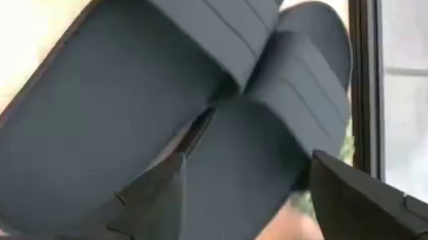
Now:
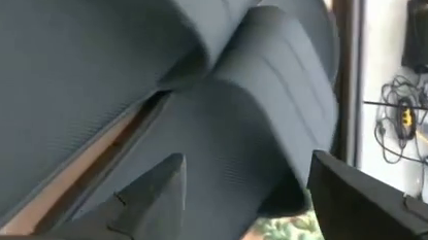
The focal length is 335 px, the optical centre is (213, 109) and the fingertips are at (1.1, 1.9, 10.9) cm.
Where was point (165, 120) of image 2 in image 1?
[213, 129]
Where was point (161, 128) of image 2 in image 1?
[211, 135]
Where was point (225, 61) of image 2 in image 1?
[252, 83]
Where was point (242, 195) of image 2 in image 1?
[275, 179]
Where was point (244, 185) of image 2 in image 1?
[275, 173]
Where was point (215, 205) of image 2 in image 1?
[255, 184]
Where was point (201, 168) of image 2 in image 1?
[240, 162]
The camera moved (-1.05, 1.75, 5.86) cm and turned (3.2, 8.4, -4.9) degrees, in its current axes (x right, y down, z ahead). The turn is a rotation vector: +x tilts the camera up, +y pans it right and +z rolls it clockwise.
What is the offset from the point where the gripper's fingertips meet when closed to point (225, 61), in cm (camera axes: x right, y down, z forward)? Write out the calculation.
In image 1: (252, 83)
Lens distortion: small
With the camera's turn undone = (252, 83) rotated by (-3.2, -8.4, 4.9) degrees = (204, 103)
Parallax in y = 103 - 61 = 42 px
Pixels from centre = 103 - 109 = -6 px
Depth = (focal length * move down - pixels from centre * move ahead) / parallax = (335 * 1.75 - (-6) * 5.86) / 42 = (586.25 - (-35.16)) / 42 = 621.41 / 42 = 14.8 cm
Right of the camera = (x - centre x) * depth / focal length = (225 - 213) * 14.8 / 335 = 0.5 cm
Down from the camera = (y - centre y) * depth / focal length = (61 - 109) * 14.8 / 335 = -2.1 cm
From the fingertips = (right, down, depth) - fingertips = (0.5, -2.1, 14.8) - (1.1, 1.9, 10.9) = (-0.6, -4.0, 3.9) cm
Would closing now pinch that exact spot? no
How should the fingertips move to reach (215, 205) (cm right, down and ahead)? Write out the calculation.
In image 1: (255, 184)
Lens distortion: small, but the shift is too small to rely on once the turn is undone
Depth ≈ 18.0 cm
Right of the camera = (x - centre x) * depth / focal length = (215 - 213) * 18.0 / 335 = 0.1 cm
Down from the camera = (y - centre y) * depth / focal length = (205 - 109) * 18.0 / 335 = 5.2 cm
From the fingertips = (right, down, depth) - fingertips = (0.1, 5.2, 18.0) - (1.1, 1.9, 10.9) = (-1.0, 3.3, 7.1) cm
Would closing now pinch that exact spot? no
